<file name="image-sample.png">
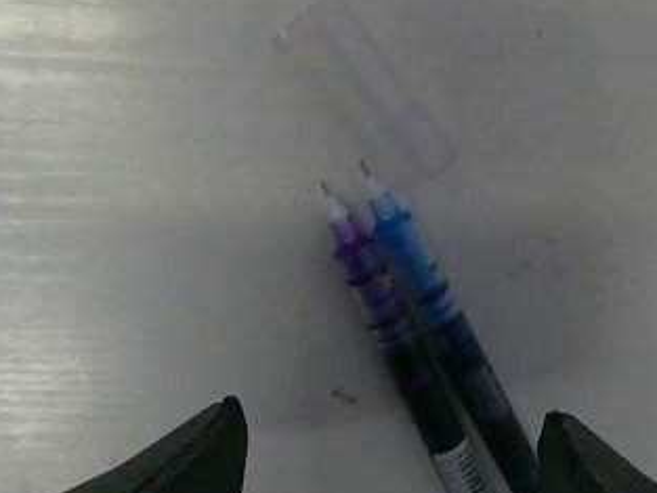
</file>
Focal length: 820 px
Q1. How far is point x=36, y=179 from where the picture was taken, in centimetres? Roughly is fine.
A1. 17 cm.

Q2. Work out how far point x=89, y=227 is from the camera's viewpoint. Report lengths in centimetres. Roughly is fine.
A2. 17 cm.

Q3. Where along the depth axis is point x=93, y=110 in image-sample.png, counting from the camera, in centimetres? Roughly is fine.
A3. 17 cm.

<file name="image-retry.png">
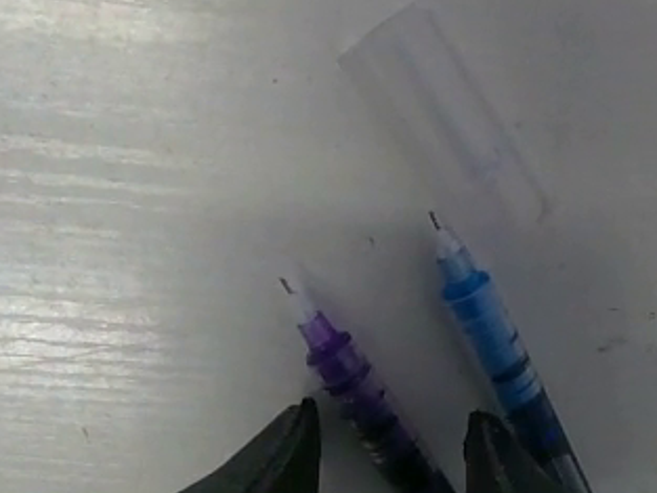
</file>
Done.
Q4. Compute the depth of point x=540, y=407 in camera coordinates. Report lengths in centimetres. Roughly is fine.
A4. 15 cm.

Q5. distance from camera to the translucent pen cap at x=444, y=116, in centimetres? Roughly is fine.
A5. 14 cm.

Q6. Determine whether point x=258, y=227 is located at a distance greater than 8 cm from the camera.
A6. Yep.

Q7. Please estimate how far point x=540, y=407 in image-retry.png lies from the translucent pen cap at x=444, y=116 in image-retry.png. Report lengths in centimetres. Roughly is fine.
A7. 6 cm.

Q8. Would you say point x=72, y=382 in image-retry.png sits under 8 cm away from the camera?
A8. Nope.

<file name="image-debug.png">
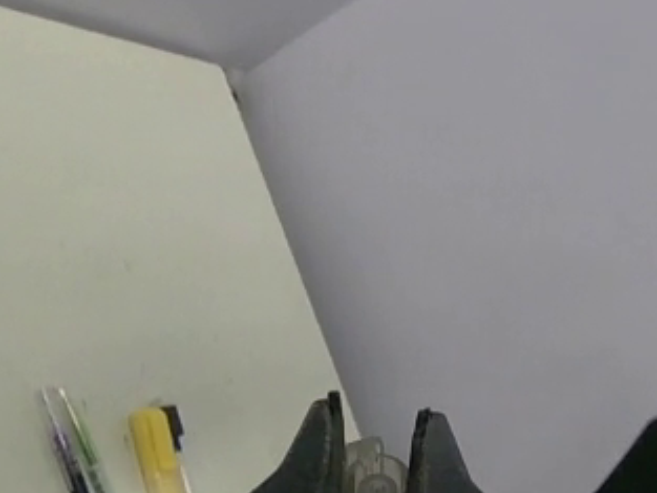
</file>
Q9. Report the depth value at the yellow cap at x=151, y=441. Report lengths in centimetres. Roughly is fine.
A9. 55 cm.

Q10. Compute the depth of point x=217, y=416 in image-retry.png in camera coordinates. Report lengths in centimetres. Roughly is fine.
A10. 15 cm.

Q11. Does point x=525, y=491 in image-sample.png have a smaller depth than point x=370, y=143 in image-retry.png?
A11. Nope.

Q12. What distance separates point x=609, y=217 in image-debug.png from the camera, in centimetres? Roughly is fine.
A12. 69 cm.

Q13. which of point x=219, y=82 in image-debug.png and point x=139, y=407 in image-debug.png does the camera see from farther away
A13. Point x=219, y=82 in image-debug.png.

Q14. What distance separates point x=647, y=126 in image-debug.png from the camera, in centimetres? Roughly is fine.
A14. 67 cm.

